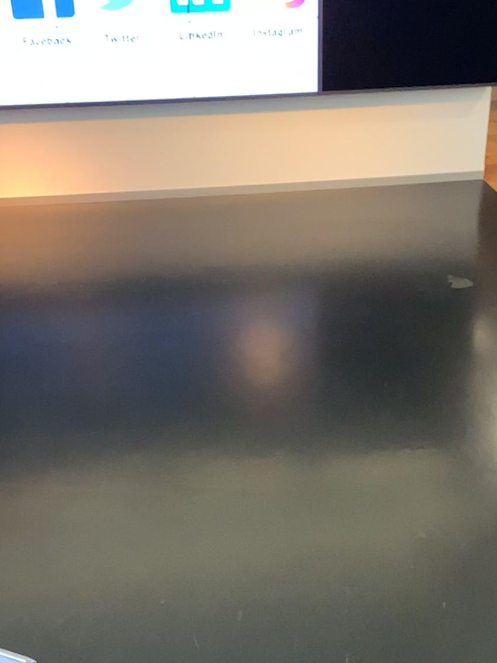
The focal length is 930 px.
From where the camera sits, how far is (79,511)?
13.7 feet

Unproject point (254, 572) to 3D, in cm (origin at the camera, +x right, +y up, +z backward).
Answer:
(2, -99, -378)

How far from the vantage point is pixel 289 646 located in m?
3.41

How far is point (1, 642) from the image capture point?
11.3 ft

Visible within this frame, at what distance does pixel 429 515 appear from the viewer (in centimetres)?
407

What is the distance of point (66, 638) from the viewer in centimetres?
348

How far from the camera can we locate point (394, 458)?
4467 mm

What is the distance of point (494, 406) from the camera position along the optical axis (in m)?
4.86

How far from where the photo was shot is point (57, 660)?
3.38m

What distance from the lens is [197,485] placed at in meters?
4.33
